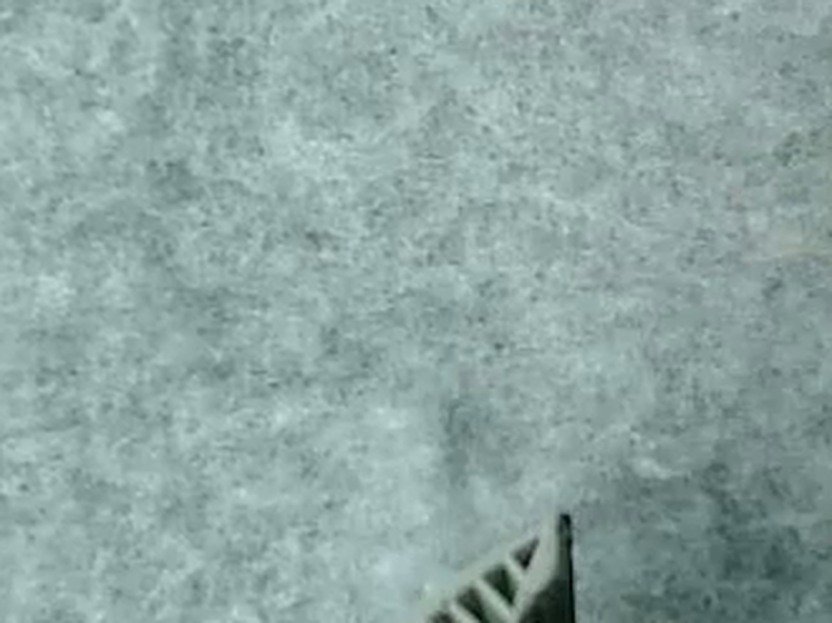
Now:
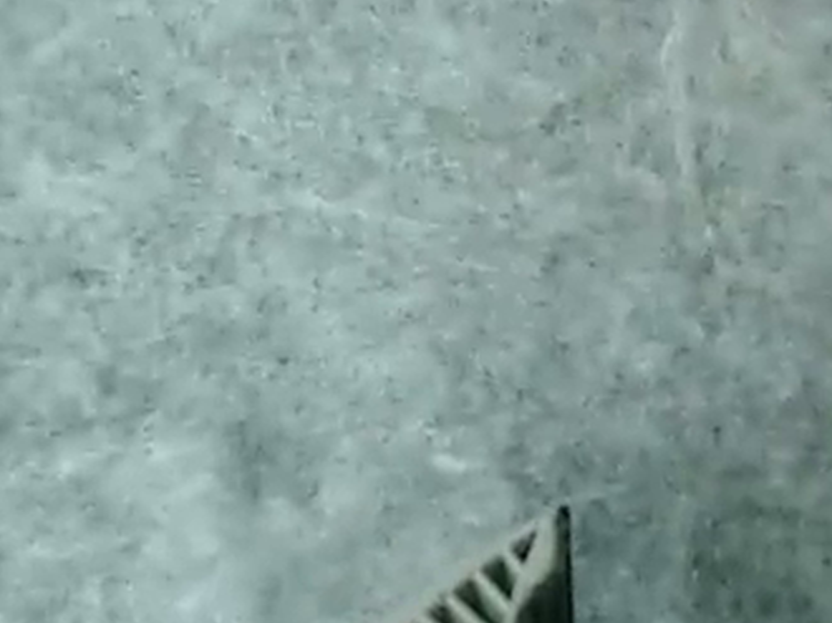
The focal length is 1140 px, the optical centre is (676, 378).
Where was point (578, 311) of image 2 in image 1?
[793, 339]
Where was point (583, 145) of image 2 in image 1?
[816, 177]
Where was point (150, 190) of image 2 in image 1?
[391, 165]
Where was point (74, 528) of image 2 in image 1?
[281, 479]
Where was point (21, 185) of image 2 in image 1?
[271, 144]
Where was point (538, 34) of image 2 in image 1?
[782, 64]
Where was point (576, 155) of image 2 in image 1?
[808, 186]
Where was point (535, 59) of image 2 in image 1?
[777, 88]
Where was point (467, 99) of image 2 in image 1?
[705, 118]
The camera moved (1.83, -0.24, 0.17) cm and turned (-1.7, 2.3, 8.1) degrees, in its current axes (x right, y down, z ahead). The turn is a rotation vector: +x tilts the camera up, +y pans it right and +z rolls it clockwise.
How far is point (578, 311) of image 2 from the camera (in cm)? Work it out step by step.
Same point in image 1: (793, 339)
Lens distortion: small
Corrected for the turn = (793, 339) rotated by (1.7, -2.3, -8.1) degrees = (738, 293)
Disparity in x = 738 - 578 = 160 px
Pixels from centre = 738 - 676 = 62 px
Depth = (focal length × move right - pixels from centre × move ahead) / disparity = (1140 × 1.83 - 62 × 0.17) / 160 = (2086.2 - 10.54) / 160 = 2075.66 / 160 = 13.0 cm
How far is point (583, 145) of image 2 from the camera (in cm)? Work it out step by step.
Same point in image 1: (816, 177)
Lens distortion: small
Corrected for the turn = (816, 177) rotated by (1.7, -2.3, -8.1) degrees = (738, 128)
Disparity in x = 738 - 583 = 155 px
Pixels from centre = 738 - 676 = 62 px
Depth = (focal length × move right - pixels from centre × move ahead) / disparity = (1140 × 1.83 - 62 × 0.17) / 155 = (2086.2 - 10.54) / 155 = 2075.66 / 155 = 13.4 cm
